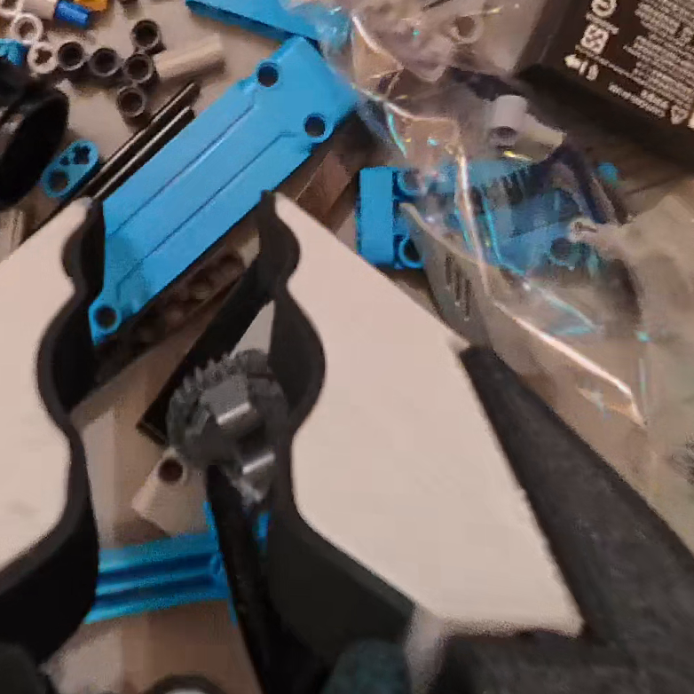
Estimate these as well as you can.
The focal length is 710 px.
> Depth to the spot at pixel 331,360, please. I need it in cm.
9.5 centimetres
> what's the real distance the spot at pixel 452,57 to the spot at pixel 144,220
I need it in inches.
3.0 inches
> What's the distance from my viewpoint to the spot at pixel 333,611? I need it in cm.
7.4 centimetres
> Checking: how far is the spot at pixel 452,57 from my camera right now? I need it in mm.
159 millimetres
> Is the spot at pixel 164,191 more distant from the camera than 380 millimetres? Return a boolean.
False
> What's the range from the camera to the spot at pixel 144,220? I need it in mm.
155 millimetres
